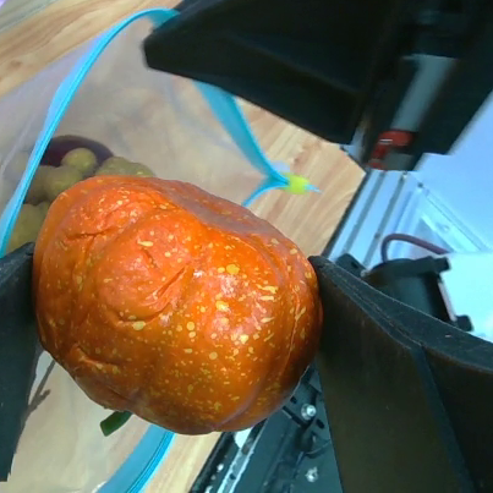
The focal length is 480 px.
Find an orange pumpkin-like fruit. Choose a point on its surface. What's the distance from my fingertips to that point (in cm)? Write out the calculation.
Where the fingertips would meet: pixel (177, 263), depth ≈ 14.9 cm
Orange pumpkin-like fruit: pixel (179, 310), depth ≈ 9.8 cm
Ahead = object depth − fingertip depth = 9.8 − 14.9 = -5.1 cm
Right of the fingertips ≈ 0.1 cm
Down from the fingertips ≈ 0.3 cm
Distance = √(ahead² + right² + down²) = √((-5.1)² + 0.1² + 0.3²) = 5.1 cm
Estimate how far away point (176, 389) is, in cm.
9.8
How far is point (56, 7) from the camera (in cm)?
52.4
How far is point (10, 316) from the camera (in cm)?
11.6
